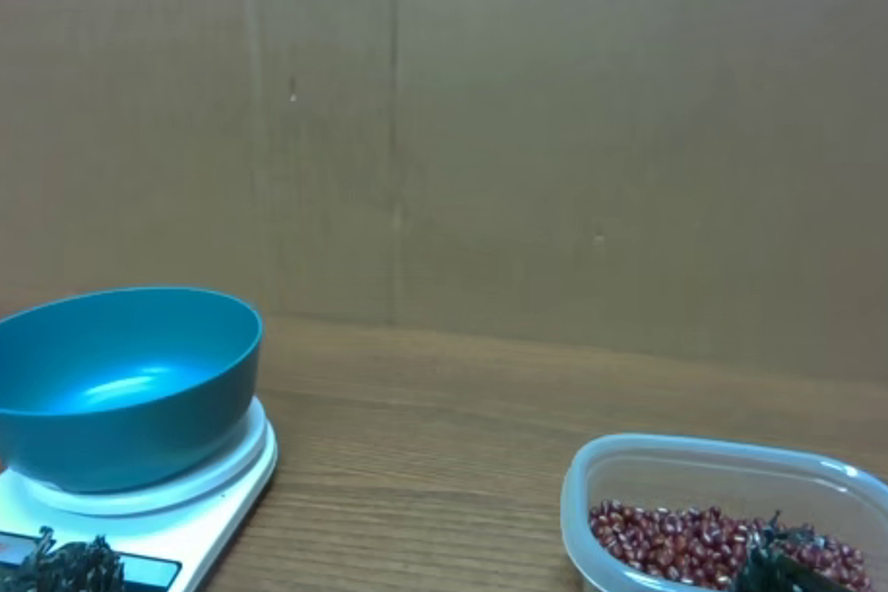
Input: Which side should the gripper move toward to decrease its distance from the bowl located at (101, 385)?
Output: Left.
Input: Toward the white scale located at (167, 523), does the bowl located at (101, 385) need to move up or down in the image?
Output: Down.
Input: If the white scale located at (167, 523) moves right, does it get farther from the gripper? Reply YES or NO.
Output: NO.
Input: Is 20 cm forward too short, in the sense that the gripper's fingertips would stop short of the bowl located at (101, 385)? Reply YES or NO.
Output: YES.
